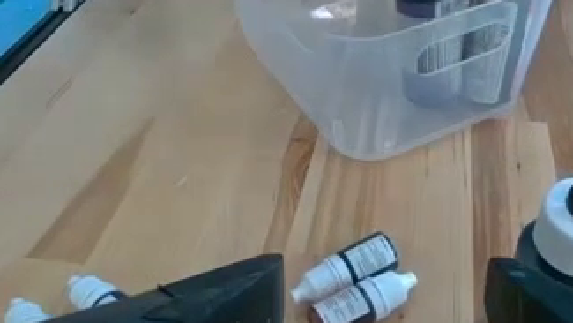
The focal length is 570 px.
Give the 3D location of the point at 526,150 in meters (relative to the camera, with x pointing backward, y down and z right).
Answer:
(-0.307, -0.006, 0.133)

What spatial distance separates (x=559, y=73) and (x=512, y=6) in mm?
110

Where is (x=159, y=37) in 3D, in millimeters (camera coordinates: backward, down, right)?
(-443, -92, -94)

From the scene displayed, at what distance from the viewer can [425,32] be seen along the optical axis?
0.265 m

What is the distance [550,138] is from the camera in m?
0.312

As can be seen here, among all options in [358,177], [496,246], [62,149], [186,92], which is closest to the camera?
[496,246]

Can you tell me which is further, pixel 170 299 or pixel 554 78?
pixel 554 78

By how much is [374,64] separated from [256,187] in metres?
0.091

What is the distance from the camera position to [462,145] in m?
0.317

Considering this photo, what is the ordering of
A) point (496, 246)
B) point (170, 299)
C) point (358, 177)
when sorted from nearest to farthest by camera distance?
point (170, 299) → point (496, 246) → point (358, 177)

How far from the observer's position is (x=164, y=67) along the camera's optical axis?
1.344 feet

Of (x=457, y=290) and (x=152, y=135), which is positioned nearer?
(x=457, y=290)

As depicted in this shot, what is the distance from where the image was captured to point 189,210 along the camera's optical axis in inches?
11.86

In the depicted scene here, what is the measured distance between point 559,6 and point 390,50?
23.4 centimetres

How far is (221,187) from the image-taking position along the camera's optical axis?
0.311 m

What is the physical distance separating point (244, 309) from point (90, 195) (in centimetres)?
25.7

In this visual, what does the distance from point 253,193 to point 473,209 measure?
0.376 ft

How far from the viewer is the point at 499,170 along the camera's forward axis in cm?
29.9

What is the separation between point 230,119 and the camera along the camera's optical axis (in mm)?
358

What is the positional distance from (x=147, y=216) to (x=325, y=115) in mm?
107

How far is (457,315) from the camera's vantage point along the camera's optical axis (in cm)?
23.6

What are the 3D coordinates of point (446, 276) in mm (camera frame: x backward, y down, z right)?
(-252, 52, 73)

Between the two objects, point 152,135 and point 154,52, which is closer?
point 152,135
